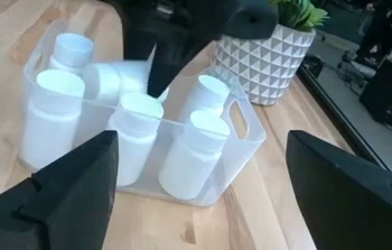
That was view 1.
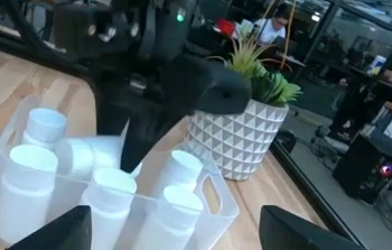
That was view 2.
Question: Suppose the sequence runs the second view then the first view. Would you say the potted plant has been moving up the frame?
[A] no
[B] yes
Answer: B

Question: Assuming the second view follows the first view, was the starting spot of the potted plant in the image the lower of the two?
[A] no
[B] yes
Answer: A

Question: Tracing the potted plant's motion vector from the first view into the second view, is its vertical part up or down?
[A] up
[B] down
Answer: B

